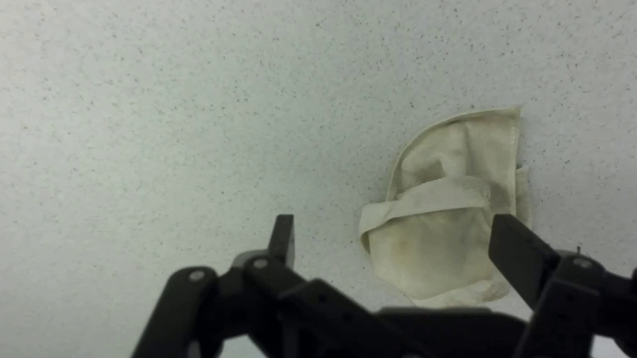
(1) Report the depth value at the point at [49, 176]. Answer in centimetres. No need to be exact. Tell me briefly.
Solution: The depth of the point at [49, 176] is 34 centimetres.
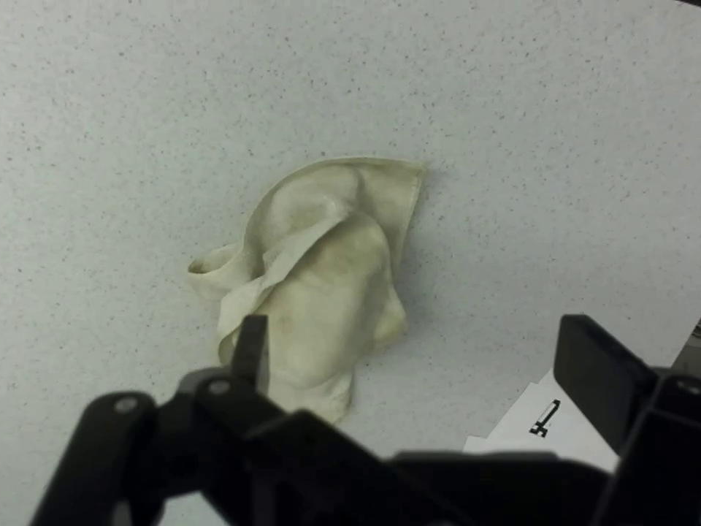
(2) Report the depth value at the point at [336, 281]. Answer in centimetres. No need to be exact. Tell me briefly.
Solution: The depth of the point at [336, 281] is 36 centimetres.
